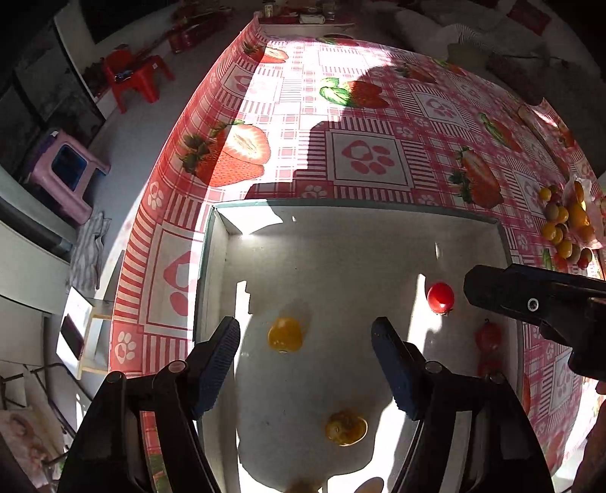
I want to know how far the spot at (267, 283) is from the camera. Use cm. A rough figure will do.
about 15 cm
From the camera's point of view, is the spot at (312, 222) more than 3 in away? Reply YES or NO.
YES
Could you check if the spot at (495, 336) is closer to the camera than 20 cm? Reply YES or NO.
YES
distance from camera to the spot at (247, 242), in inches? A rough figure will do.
about 6 in
